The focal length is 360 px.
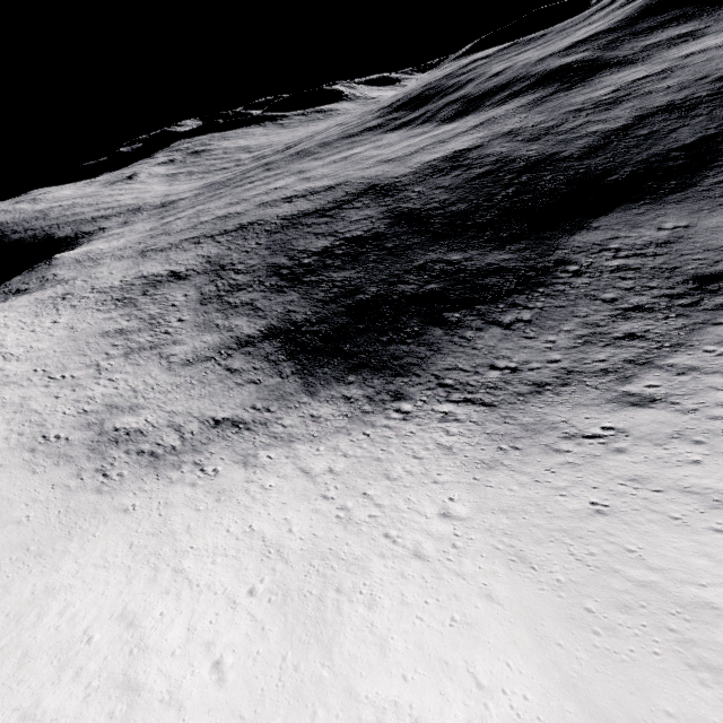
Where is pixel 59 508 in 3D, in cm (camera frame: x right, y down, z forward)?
(-2261, 1103, 2705)

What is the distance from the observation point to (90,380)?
40906 millimetres

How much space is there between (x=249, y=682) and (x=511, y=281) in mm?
39199

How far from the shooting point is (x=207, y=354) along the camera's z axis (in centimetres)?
4416

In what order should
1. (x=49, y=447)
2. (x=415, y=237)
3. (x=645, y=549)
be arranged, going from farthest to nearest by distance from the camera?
(x=415, y=237) > (x=49, y=447) > (x=645, y=549)

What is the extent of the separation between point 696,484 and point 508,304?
2301 cm

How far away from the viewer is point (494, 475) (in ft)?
73.9

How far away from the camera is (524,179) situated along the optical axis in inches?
2115

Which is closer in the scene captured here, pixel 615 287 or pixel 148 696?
pixel 148 696

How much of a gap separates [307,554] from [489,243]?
41.7 meters

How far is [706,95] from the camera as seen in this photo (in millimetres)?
49844

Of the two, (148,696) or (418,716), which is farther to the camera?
(148,696)

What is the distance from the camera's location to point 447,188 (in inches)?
2434

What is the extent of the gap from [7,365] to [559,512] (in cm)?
5840

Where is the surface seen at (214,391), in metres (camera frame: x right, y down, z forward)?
(-15.82, 3.21, 38.78)

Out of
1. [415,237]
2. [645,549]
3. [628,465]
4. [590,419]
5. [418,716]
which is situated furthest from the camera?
[415,237]

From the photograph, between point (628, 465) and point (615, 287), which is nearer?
point (628, 465)

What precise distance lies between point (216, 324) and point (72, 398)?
17737 millimetres

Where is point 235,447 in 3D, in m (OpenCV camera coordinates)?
(-11.30, 7.75, 32.44)

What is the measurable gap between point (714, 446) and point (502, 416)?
1135cm

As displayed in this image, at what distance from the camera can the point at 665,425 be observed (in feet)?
67.9

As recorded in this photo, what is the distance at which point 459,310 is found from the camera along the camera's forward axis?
3925 cm

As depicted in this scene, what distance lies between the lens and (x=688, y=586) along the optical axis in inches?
534
